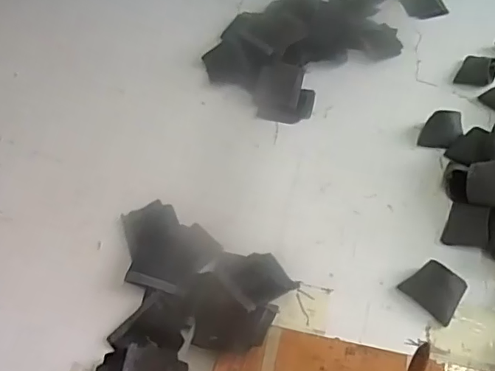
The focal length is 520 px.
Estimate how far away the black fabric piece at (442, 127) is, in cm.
50.3
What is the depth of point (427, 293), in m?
0.392
